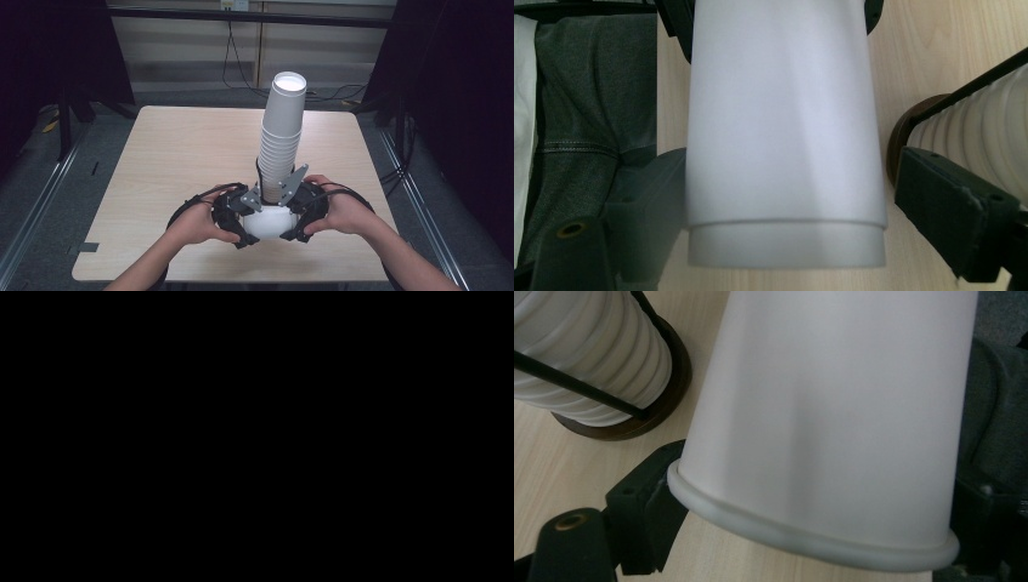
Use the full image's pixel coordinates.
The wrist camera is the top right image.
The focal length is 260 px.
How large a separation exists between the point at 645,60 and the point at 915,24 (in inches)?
10.90

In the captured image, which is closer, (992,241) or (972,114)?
(992,241)

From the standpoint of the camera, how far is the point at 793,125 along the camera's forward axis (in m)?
0.069

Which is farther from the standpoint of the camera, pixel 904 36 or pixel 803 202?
pixel 904 36

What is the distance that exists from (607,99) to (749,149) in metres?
0.275

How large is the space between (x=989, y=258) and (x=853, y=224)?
34 millimetres

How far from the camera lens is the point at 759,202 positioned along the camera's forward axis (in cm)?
8.0

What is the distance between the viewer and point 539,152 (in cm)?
25.9

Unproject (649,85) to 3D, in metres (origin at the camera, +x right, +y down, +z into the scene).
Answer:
(-0.137, -0.067, 0.297)

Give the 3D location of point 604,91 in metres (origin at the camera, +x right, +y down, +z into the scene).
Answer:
(-0.182, -0.059, 0.287)

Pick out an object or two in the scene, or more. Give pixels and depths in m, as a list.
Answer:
- inner cup (787, 250): 0.078 m

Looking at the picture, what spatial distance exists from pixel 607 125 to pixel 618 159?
4.6 centimetres

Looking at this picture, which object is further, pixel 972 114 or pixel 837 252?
pixel 972 114

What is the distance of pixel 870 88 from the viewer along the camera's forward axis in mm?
87

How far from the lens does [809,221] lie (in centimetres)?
8.0

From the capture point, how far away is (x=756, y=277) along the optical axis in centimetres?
20.1

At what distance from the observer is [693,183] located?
0.076 metres

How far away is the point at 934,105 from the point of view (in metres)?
0.180
